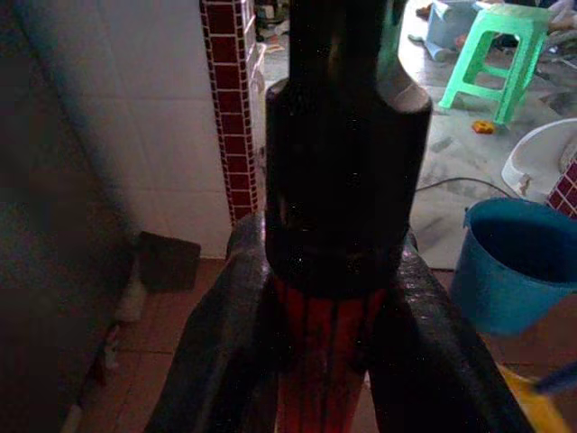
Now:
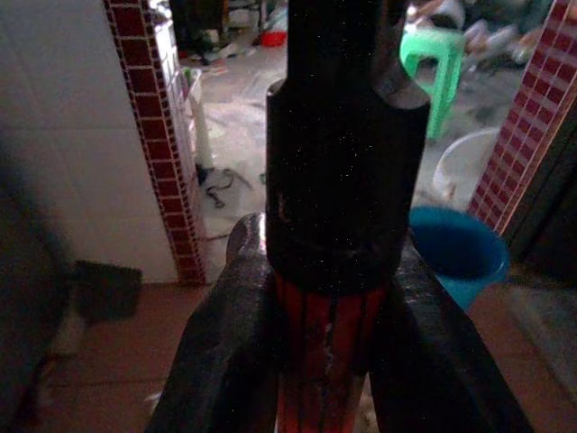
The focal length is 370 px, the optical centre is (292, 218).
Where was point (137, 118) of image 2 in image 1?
[214, 89]
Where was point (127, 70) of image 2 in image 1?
[210, 38]
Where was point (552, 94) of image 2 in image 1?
out of view
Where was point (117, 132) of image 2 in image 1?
[192, 103]
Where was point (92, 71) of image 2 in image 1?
[174, 39]
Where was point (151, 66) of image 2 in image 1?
[235, 33]
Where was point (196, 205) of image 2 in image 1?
[261, 182]
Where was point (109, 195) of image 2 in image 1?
[178, 168]
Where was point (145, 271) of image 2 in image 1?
[205, 247]
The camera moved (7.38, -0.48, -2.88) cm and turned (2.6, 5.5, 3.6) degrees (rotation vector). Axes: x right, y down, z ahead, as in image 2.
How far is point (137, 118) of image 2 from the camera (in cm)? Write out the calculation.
Same point in image 1: (214, 89)
Lens distortion: small
Without the rotation = (214, 89) rotated by (-2.6, -5.5, -3.6) degrees = (170, 111)
Shift in x = 170 - 137 = 33 px
Pixels from centre = 170 - 292 = -122 px
Depth = (focal length · move right - pixels from centre · move ahead) / shift = (370 · 7.38 - (-122) · (-2.88)) / 33 = (2730.6 - 351.36) / 33 = 2379.24 / 33 = 72.1 cm
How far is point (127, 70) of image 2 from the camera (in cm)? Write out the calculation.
Same point in image 1: (210, 38)
Lens distortion: small
Without the rotation = (210, 38) rotated by (-2.6, -5.5, -3.6) degrees = (163, 60)
Shift in x = 163 - 127 = 36 px
Pixels from centre = 163 - 292 = -129 px
Depth = (focal length · move right - pixels from centre · move ahead) / shift = (370 · 7.38 - (-129) · (-2.88)) / 36 = (2730.6 - 371.52) / 36 = 2359.08 / 36 = 65.5 cm
